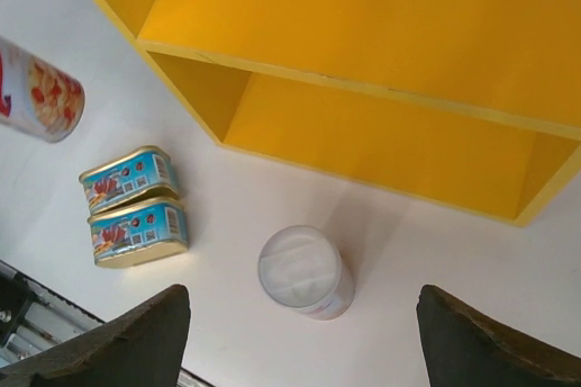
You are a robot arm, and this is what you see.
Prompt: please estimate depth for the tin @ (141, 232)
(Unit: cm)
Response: 45.2

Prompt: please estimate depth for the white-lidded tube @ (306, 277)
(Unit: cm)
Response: 33.4

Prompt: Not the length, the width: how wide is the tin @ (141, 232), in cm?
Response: 6.3

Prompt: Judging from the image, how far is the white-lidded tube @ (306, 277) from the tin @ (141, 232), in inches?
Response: 8.3

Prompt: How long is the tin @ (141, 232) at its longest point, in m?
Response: 0.098

